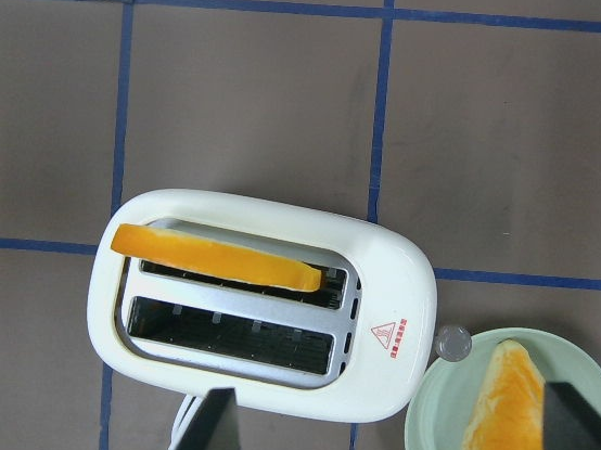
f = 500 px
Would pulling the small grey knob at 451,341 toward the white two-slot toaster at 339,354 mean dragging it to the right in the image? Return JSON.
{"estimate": "no"}
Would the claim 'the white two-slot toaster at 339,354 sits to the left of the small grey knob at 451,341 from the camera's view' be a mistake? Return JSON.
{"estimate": "no"}
